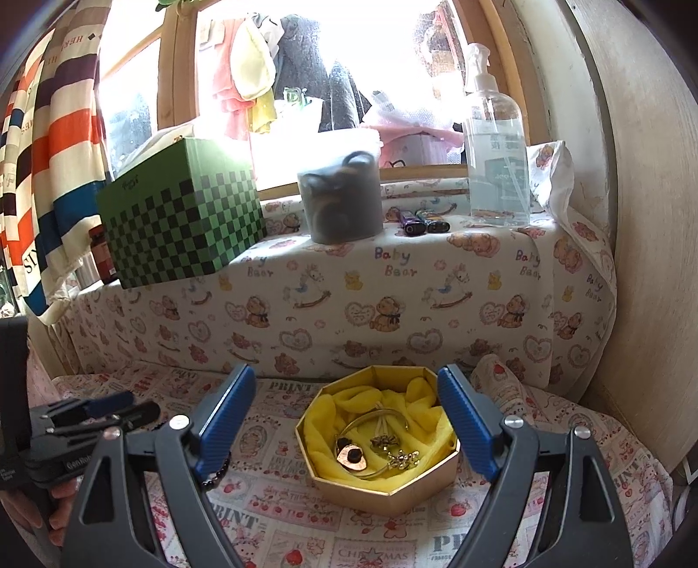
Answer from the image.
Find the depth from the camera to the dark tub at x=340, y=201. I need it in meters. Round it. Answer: 0.23 m
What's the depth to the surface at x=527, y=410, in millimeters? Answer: 168 mm
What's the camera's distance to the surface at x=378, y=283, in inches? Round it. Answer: 9 in
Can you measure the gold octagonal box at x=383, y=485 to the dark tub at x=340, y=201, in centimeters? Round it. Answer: 22 cm
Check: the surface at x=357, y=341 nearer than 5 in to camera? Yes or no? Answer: No
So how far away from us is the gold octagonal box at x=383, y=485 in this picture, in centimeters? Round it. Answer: 13 cm
